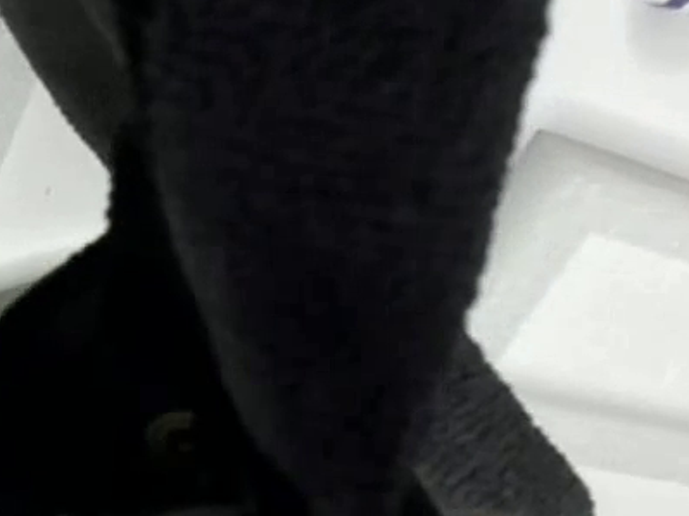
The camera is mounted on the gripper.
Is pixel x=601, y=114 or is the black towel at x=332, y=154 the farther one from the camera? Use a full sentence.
Of the two, pixel x=601, y=114 and the black towel at x=332, y=154, the farther is pixel x=601, y=114.

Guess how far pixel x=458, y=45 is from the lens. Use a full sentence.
Pixel x=458, y=45 appears at a camera distance of 11.2 cm.

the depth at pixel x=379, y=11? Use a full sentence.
Pixel x=379, y=11 appears at a camera distance of 11.0 cm.

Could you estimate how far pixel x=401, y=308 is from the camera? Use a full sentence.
The distance between the lens and pixel x=401, y=308 is 12.0 cm.

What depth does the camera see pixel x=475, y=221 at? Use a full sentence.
In camera coordinates, pixel x=475, y=221 has a depth of 11.9 cm.

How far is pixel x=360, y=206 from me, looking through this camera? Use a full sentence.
From the lens, pixel x=360, y=206 is about 11.6 cm away.

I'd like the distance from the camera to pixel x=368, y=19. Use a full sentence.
The photo places pixel x=368, y=19 at a depth of 11.1 cm.

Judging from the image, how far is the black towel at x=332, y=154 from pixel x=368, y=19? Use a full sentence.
distance from the black towel at x=332, y=154 to pixel x=368, y=19 is roughly 1.2 cm

